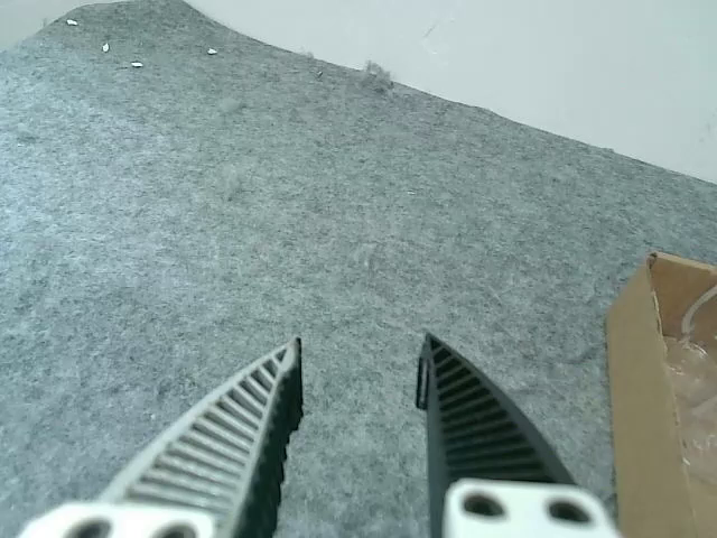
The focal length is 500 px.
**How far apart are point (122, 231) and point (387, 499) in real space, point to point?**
about 22 cm

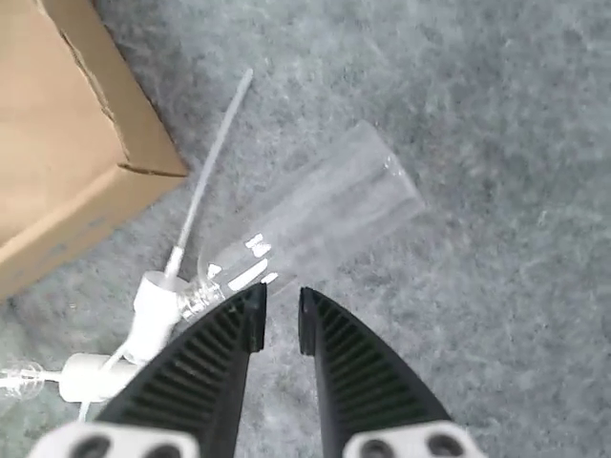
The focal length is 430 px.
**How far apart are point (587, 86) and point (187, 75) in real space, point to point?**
about 18 cm

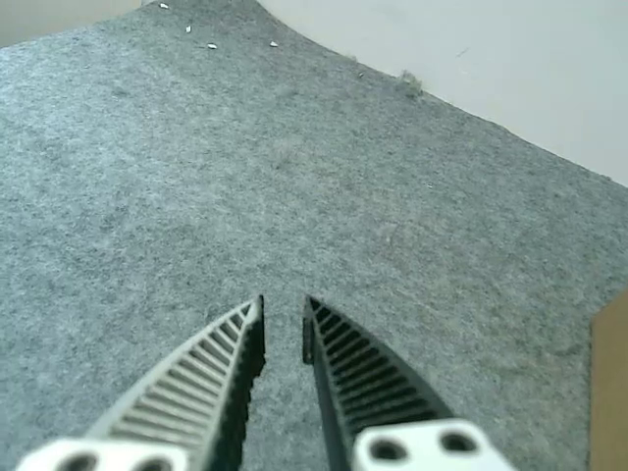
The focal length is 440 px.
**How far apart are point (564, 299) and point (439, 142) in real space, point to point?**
about 18 cm

